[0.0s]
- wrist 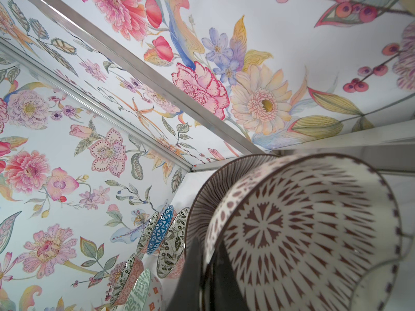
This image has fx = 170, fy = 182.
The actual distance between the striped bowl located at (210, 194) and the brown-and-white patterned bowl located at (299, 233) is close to 7 cm.
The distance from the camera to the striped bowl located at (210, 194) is 12 cm.
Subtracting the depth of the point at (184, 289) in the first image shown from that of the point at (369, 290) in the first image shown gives 4 cm.
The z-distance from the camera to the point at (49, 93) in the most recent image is 62 cm.
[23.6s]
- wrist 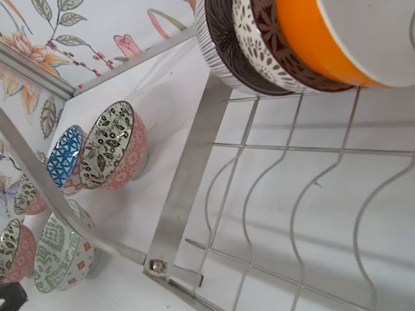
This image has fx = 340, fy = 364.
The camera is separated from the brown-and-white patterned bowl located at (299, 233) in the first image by 13 cm.
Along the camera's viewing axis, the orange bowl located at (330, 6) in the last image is 18 cm out.
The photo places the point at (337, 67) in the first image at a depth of 18 cm.
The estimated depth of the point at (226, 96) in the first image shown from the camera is 30 cm.
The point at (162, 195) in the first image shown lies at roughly 75 cm from the camera.
